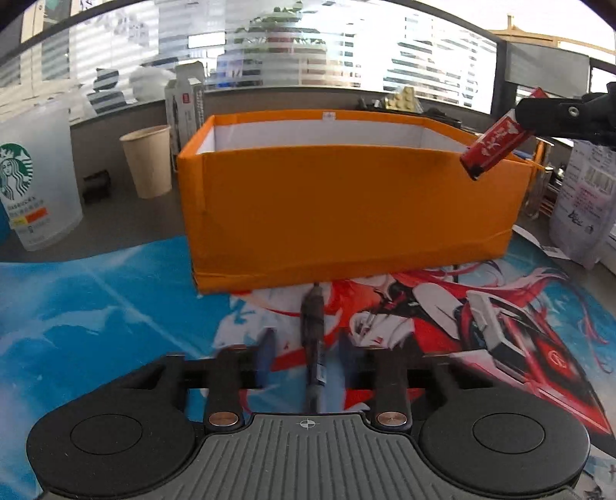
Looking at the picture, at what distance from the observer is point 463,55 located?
43.7cm

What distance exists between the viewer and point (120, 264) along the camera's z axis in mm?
229

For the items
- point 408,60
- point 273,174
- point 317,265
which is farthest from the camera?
point 408,60

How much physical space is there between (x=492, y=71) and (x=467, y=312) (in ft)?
2.16

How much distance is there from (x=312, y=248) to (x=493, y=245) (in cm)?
17.7

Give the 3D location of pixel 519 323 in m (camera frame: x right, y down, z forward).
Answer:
(0.167, 0.046, 0.181)

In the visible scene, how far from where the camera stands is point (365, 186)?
0.17m

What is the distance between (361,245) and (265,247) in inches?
2.66

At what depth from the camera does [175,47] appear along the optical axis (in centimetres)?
32.9

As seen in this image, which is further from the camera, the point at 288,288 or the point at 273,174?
the point at 288,288

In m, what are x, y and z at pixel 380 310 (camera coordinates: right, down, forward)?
(0.050, 0.032, 0.195)

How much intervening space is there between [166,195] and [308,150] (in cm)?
29.1

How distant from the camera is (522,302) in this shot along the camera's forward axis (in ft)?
0.65

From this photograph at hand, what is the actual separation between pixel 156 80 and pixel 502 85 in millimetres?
756

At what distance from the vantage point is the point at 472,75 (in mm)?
469

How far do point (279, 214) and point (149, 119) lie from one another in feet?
1.26

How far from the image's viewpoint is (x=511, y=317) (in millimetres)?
186

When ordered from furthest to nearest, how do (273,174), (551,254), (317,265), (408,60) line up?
(408,60), (551,254), (317,265), (273,174)

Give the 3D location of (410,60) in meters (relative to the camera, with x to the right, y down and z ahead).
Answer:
(0.198, -0.403, 0.432)

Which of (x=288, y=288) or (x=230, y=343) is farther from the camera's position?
(x=288, y=288)

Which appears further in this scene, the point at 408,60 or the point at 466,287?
the point at 408,60

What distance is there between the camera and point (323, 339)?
0.555 ft

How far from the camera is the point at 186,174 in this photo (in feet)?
0.49
